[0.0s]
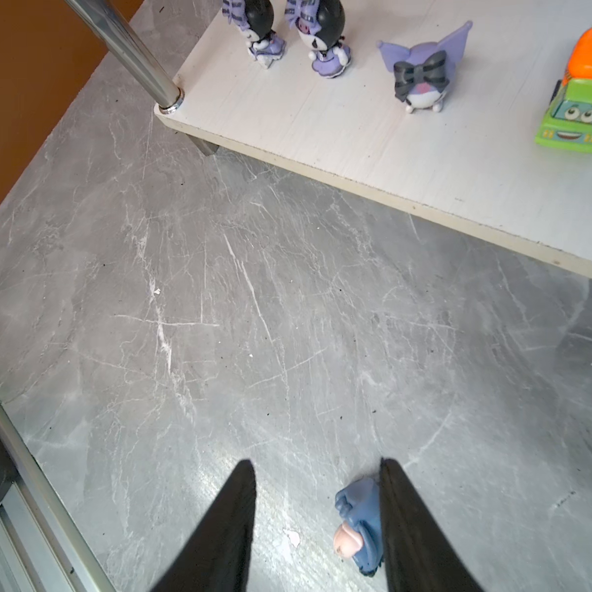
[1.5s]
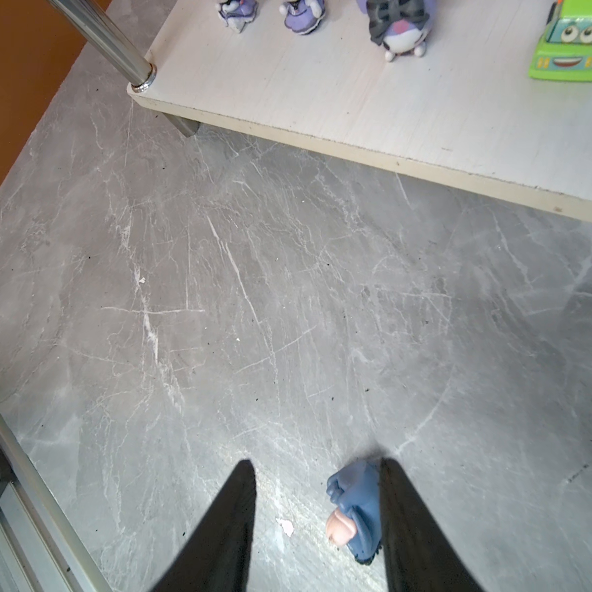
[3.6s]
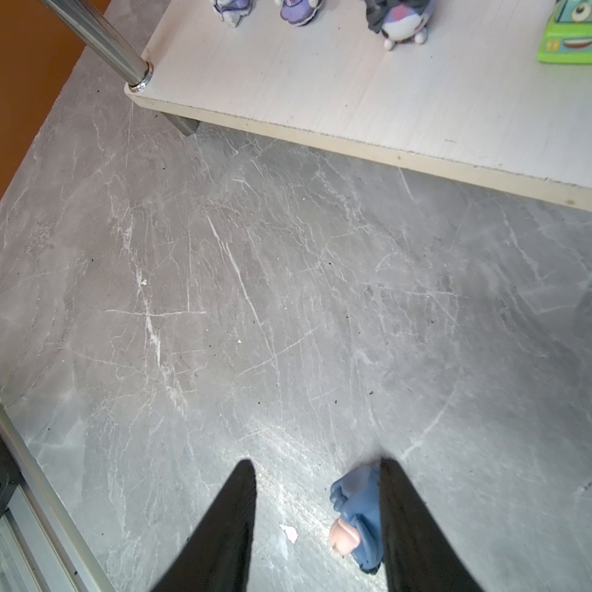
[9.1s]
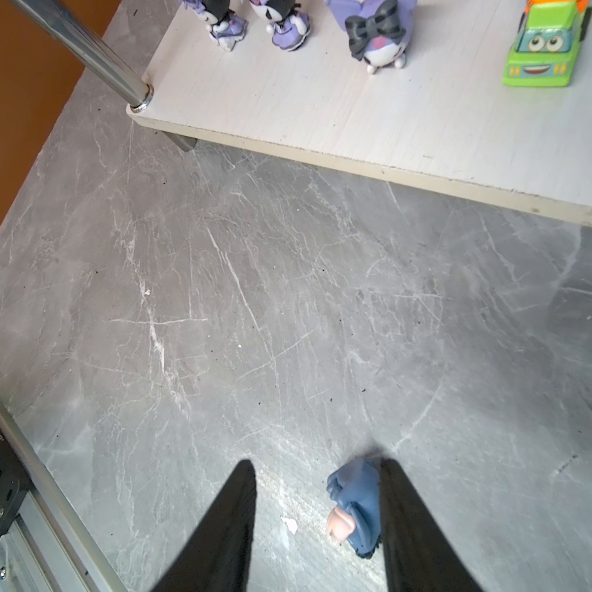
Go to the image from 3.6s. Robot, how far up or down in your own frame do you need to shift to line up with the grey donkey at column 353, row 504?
Go 8.7 cm down.
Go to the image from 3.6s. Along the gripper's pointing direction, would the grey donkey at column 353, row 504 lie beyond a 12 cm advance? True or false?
False
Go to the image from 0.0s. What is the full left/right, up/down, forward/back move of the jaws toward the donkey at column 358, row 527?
Travel 2.4 cm right, 11.9 cm down and 5.5 cm forward.
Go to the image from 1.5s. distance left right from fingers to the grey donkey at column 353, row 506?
1.9 cm right to line up with the grey donkey at column 353, row 506.
